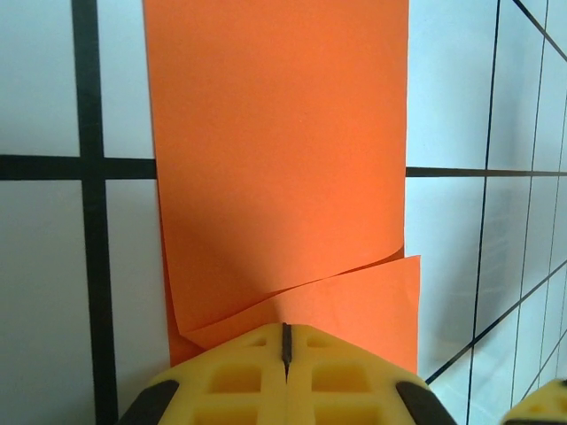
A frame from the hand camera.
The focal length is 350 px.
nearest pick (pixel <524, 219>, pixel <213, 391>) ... Pixel <213, 391>.
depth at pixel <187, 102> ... 73 millimeters.
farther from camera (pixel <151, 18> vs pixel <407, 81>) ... Pixel <407, 81>.
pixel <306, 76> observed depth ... 95 millimeters.
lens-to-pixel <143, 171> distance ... 68 millimeters.
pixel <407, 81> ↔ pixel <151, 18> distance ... 97 millimeters.
